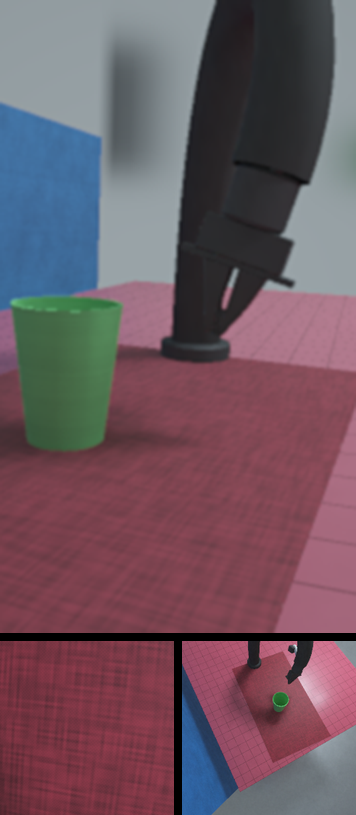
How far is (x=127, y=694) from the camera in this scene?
0.209m

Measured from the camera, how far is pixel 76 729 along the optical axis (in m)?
0.219

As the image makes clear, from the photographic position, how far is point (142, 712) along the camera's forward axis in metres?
0.209

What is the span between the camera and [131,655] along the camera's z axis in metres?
0.205

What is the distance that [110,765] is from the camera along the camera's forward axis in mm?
218

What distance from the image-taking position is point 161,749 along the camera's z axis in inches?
8.25
